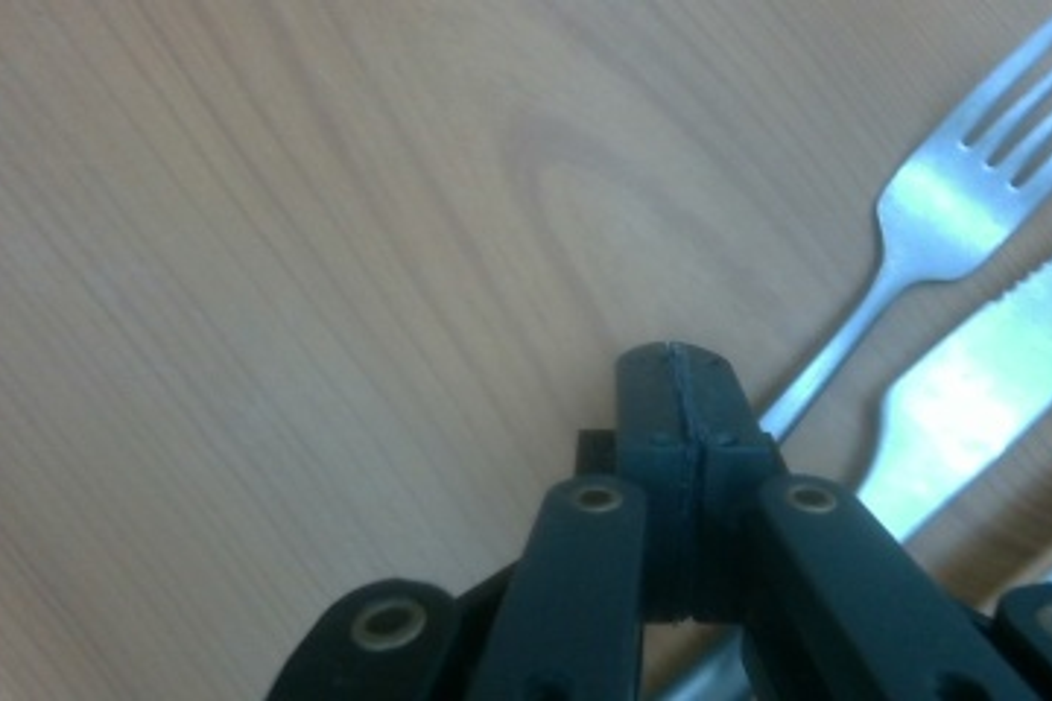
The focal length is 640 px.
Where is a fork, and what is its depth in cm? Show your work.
Position in the image: (992, 165)
Endpoints: (924, 143), (1013, 231)
Size in pixels = sqrt((1013 - 924)^2 + (231 - 143)^2) = 125 px
Real size: about 2.4 cm
Distance = focal length * real size / size in pixels = 640 * 2.4 / 125 = 12.3 cm
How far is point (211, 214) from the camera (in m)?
0.118
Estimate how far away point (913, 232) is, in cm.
12.0
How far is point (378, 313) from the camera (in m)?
0.117
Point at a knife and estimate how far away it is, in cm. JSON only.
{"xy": [995, 372], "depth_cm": 11.2}
